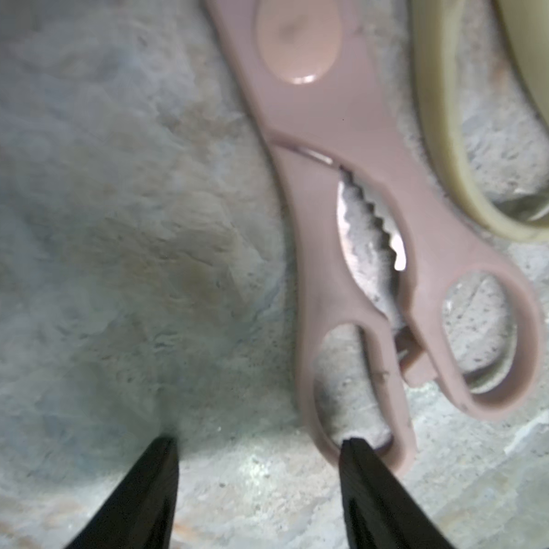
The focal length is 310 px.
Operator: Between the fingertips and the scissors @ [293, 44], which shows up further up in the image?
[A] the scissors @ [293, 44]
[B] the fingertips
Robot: [A]
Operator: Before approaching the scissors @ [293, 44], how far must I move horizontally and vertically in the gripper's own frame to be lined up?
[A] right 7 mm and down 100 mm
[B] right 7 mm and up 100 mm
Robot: [B]
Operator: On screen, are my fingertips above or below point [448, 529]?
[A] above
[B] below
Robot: [A]
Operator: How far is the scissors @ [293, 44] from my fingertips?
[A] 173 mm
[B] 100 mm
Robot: [B]
